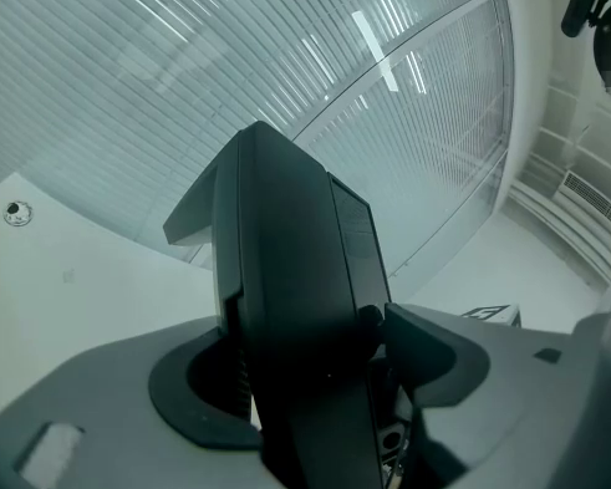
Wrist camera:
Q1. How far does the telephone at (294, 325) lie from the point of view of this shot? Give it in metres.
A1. 0.088 m

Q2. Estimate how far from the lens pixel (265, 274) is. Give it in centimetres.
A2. 8.3 cm

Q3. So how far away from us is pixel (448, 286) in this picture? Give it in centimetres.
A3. 166.9 cm

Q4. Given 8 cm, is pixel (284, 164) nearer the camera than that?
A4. no

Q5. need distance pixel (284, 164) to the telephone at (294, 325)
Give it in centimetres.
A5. 8.7 cm

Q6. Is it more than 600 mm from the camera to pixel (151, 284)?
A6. no

